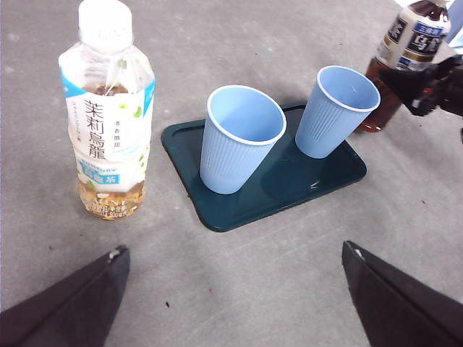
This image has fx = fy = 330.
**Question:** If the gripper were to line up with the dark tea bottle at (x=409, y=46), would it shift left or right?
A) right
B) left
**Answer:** A) right

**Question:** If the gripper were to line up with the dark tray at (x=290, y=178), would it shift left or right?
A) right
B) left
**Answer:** A) right

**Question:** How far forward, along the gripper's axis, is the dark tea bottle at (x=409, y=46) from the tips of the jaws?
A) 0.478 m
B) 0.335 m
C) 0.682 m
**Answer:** B) 0.335 m

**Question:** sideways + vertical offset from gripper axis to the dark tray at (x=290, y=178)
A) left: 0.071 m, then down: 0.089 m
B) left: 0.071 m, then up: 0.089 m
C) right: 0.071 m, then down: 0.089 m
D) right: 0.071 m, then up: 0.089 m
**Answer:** C) right: 0.071 m, then down: 0.089 m

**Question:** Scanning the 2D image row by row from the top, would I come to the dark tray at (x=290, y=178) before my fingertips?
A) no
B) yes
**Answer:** B) yes

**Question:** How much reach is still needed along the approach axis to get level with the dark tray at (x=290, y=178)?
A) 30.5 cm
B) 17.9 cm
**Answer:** A) 30.5 cm

